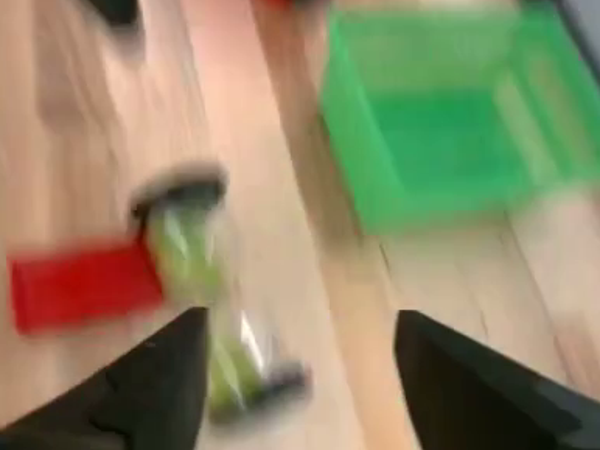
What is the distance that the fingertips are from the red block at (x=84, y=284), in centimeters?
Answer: 13.8 centimetres
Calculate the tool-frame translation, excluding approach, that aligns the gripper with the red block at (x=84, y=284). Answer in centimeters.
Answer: left 8.5 centimetres, then down 3.8 centimetres
